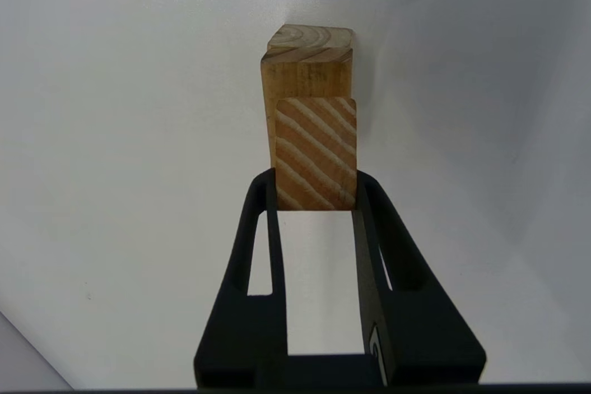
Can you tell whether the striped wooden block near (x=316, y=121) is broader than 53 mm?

no

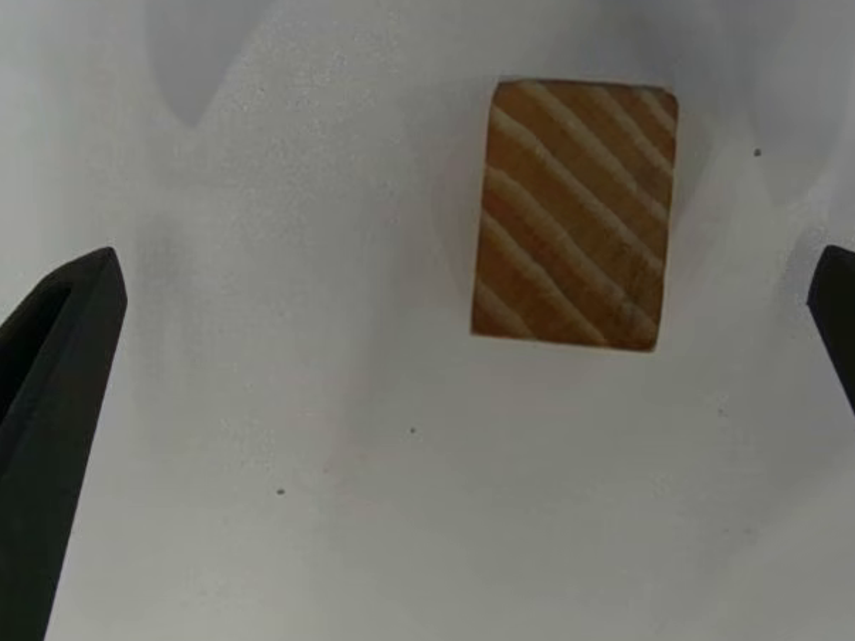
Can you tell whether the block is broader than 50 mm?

no

